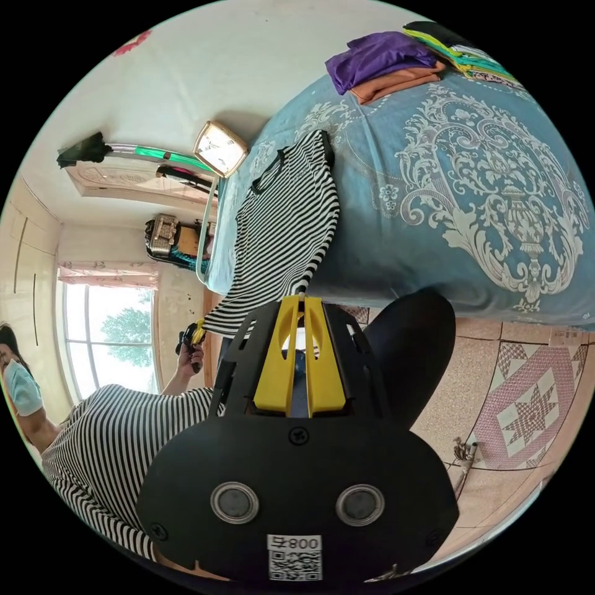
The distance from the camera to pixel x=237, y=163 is 102.6 centimetres.
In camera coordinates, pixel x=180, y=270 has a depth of 309.1 centimetres.
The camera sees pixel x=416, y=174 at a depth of 24.1 centimetres.
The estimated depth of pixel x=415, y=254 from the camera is 25.7 centimetres.
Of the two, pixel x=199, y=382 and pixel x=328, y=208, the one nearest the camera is pixel x=328, y=208.
